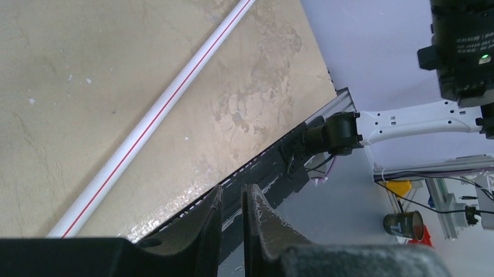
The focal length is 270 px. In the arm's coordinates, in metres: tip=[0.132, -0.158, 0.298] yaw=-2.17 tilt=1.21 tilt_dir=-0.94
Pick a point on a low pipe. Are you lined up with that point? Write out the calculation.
Low pipe: at (163, 106)
Going straight down, the gripper lands at: (102, 202)
Offset right in the picture ≈ 0.068 m
Offset up in the picture ≈ 0.151 m
Picture right, in the arm's axes = (cos(yaw), sin(yaw)) = (cos(-2.17), sin(-2.17)) = (-0.564, -0.826)
Picture up, in the arm's axes = (-sin(yaw), cos(yaw)) = (0.826, -0.564)
Move = offset right × picture right + offset up × picture up = 0.068 × (-0.564, -0.826) + 0.151 × (0.826, -0.564) = (0.086, -0.141) m
Target = tip + move = (0.132, -0.158) + (0.086, -0.141) = (0.218, -0.299) m
Distance to move = √(0.086² + (-0.141)²) = 0.165 m
Lined up (within 0.02 m)? 0.165 ≥ 0.02, so no
